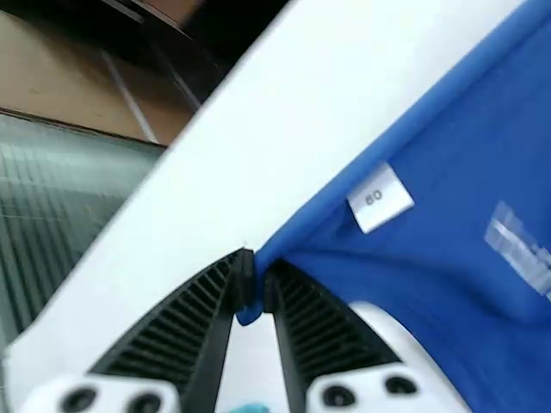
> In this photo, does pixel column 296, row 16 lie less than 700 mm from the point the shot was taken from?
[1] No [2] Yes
2
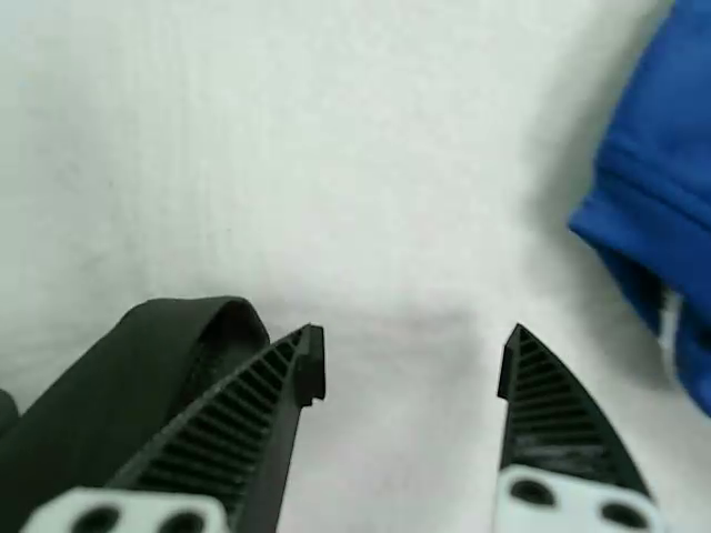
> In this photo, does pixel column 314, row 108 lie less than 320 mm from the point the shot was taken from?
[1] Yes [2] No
1
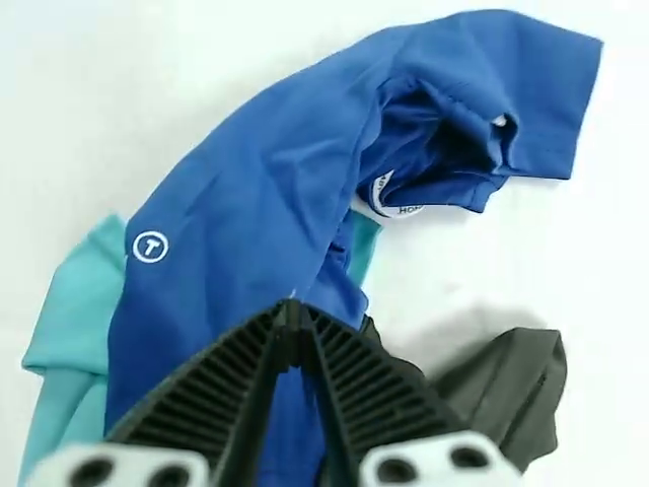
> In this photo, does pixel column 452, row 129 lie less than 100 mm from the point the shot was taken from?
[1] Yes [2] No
2
